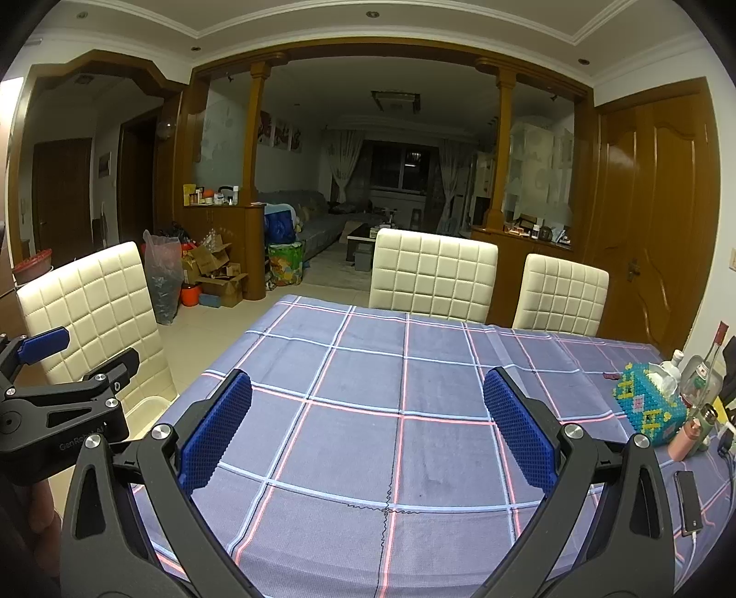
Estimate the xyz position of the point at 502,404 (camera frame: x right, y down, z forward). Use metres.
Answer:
(0.055, 0.044, 0.099)

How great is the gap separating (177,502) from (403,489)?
0.325 metres

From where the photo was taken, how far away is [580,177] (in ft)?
5.515

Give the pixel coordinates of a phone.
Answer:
[689,502]

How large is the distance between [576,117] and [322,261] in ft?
11.223

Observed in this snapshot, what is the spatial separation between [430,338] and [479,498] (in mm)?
408

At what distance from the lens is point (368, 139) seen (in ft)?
16.090

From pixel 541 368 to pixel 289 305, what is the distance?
65.3 cm

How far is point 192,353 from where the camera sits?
1.641 m

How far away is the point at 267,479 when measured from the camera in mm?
280

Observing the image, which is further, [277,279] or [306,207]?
[306,207]

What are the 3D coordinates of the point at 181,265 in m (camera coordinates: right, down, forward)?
(-1.582, -0.251, 2.035)

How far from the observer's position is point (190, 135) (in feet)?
6.651

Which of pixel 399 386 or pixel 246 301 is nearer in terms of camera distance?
pixel 399 386

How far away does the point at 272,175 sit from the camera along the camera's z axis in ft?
12.696

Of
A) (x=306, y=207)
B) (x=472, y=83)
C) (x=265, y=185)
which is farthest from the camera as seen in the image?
(x=306, y=207)

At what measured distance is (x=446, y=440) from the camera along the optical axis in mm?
369

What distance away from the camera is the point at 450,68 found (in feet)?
6.992
